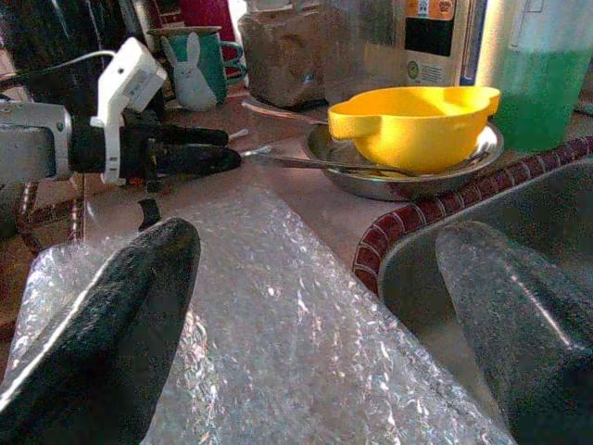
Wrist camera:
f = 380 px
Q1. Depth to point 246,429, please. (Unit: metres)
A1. Approximately 0.138 metres

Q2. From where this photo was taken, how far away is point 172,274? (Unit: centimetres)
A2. Approximately 7.9 centimetres

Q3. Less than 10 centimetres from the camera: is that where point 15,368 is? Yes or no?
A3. Yes

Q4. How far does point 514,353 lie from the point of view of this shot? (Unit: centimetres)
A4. Approximately 6.8 centimetres

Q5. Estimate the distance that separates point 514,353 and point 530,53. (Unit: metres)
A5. Approximately 0.312 metres

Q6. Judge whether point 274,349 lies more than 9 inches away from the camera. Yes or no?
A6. No

